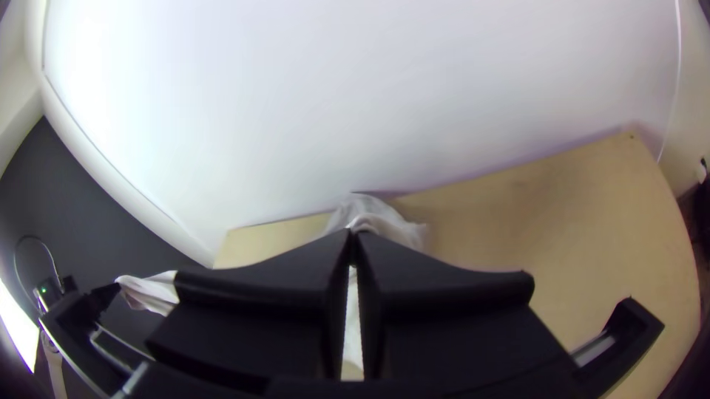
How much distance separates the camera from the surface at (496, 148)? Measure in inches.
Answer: 16.5 inches
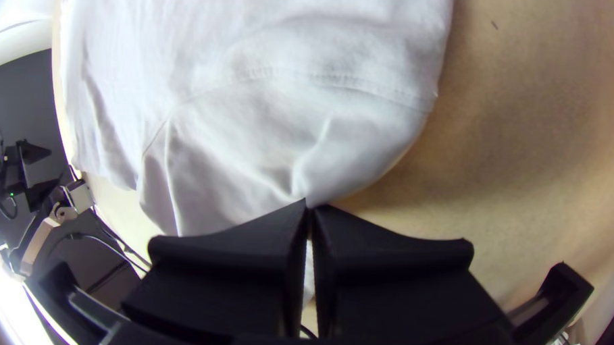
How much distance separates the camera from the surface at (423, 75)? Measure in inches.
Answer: 2.7 inches
